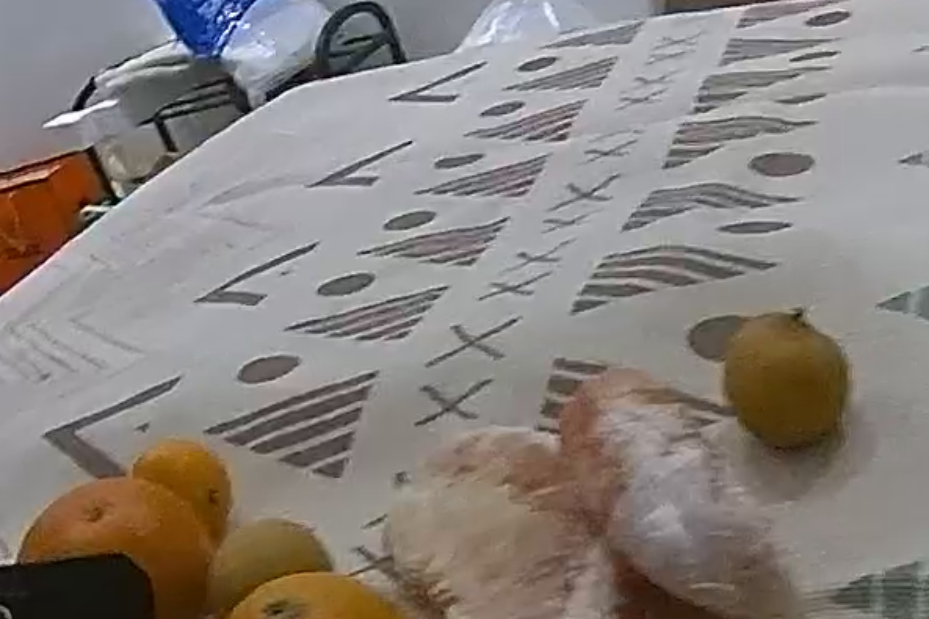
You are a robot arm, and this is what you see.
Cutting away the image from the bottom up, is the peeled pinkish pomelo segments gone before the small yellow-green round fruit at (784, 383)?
yes
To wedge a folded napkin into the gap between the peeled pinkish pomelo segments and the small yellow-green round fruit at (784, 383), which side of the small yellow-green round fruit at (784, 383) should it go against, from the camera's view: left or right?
left
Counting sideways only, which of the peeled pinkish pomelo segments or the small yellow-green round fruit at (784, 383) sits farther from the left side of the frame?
the small yellow-green round fruit
